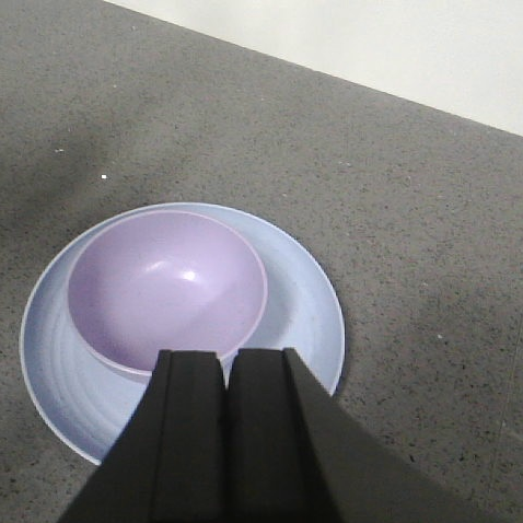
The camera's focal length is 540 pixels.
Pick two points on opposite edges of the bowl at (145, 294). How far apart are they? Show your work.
Actual size ≈ 13.3 cm
Opposite edges: (68, 309), (264, 272)
Apparent size = √((264 − 68)² + (309 − 272)²) = 199 px
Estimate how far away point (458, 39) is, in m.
0.554
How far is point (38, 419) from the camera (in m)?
0.359
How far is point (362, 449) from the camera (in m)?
0.079
